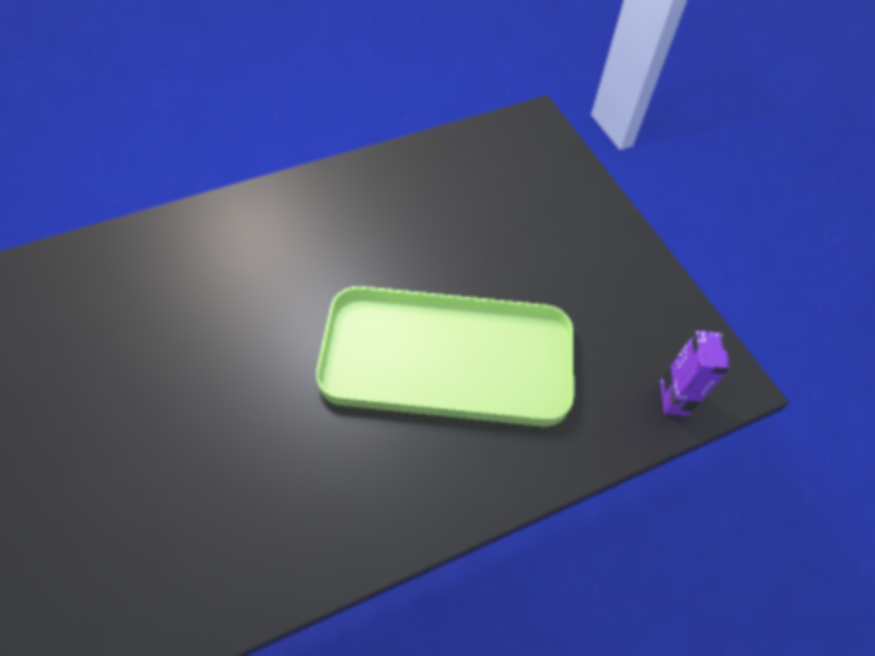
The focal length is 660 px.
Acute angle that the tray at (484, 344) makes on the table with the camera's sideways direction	6°
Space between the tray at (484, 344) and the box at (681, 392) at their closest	129 mm
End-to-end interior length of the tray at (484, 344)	347 mm
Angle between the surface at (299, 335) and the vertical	90°
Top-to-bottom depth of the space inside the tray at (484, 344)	22 mm
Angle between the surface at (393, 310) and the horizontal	1°
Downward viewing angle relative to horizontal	58°
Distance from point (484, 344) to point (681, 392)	275 mm
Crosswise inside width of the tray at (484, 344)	178 mm
